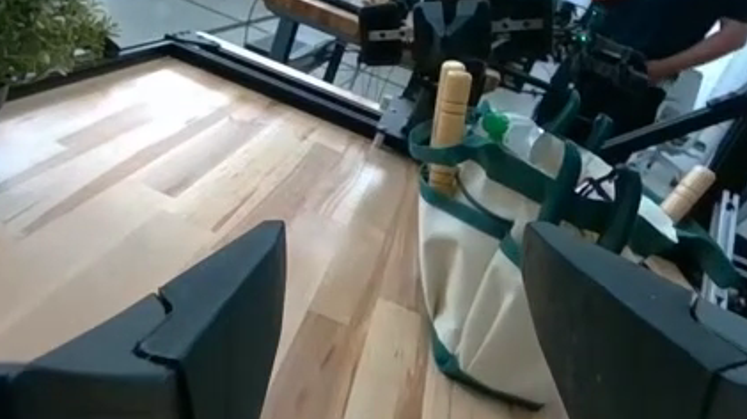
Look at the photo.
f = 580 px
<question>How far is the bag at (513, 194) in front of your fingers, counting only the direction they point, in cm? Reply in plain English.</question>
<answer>In the pointing direction, the distance still to close between the jaws and the bag at (513, 194) is 23.1 cm.</answer>
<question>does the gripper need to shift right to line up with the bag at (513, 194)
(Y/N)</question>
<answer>Y</answer>
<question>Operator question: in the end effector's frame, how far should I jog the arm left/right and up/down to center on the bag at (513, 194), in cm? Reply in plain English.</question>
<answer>In the tool frame, pointing the fingers straight at the bag at (513, 194) calls for a shift of 8.9 cm to the right and 8.9 cm down.</answer>
